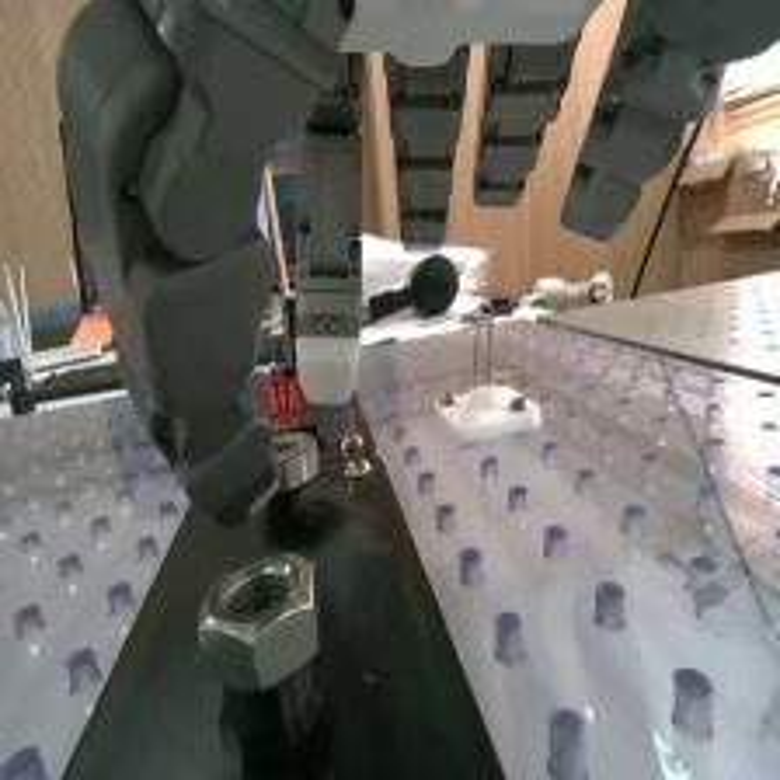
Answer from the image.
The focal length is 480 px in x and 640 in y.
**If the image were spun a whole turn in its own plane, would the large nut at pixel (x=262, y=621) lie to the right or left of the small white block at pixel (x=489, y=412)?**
left

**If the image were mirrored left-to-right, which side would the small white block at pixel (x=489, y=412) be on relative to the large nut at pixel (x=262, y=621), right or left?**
left

